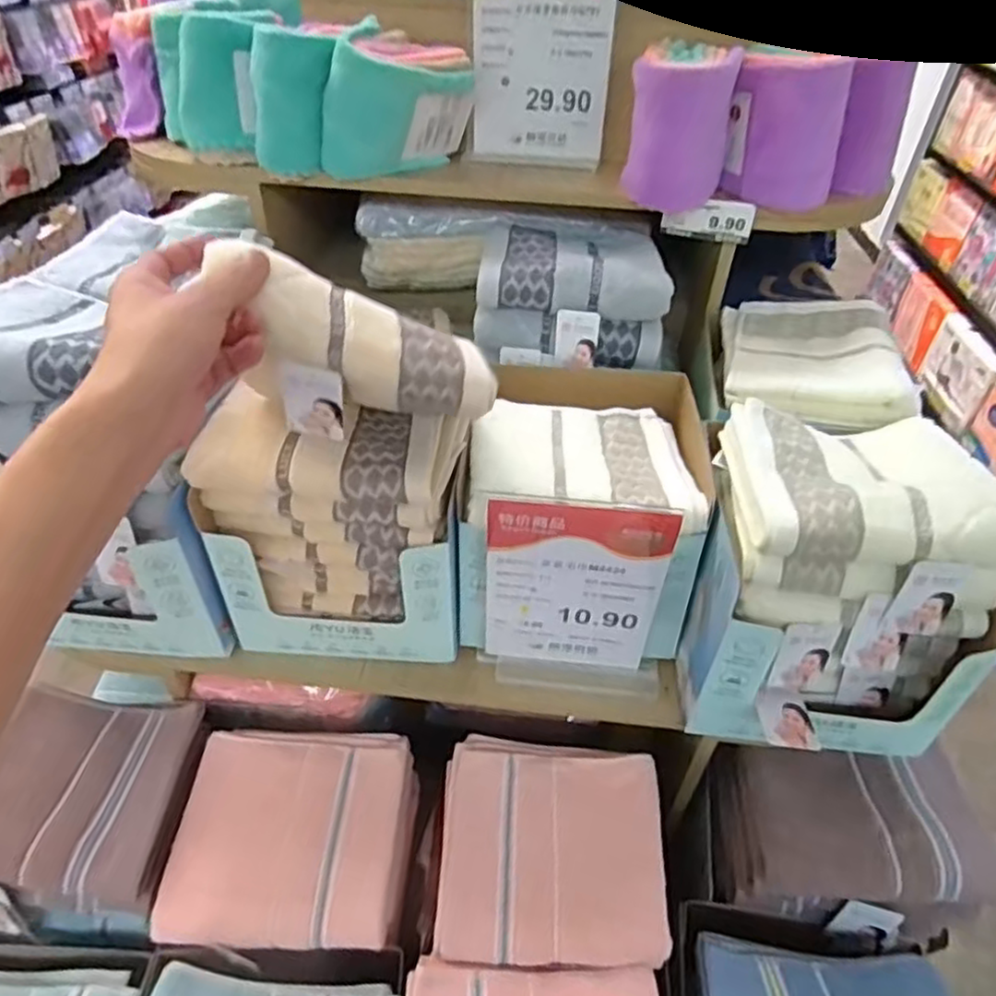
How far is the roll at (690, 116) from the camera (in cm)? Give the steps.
Endpoints: (691, 43), (660, 213)
Physical size: about 17.1 cm
Size in pixels = sqrt((691 - 660)^2 + (213 - 43)^2) = 173 px
Focal length: about 690 px
Distance from the camera = focal length * physical size / size in pixels = 690 * 17.1 / 173 = 68.2 cm
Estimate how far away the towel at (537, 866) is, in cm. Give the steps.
Endpoints: (442, 852), (663, 852)
Physical size: about 18.5 cm
Size in pixels = 663 - 442 = 221 px
Distance from the camera = focal length * physical size / size in pixels = 690 * 18.5 / 221 = 57.8 cm
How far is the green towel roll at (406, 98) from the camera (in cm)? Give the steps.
Endpoints: (365, 22), (365, 180)
Physical size: about 15.8 cm
Size in pixels = 180 - 22 = 158 px
Distance from the camera = focal length * physical size / size in pixels = 690 * 15.8 / 158 = 69.0 cm
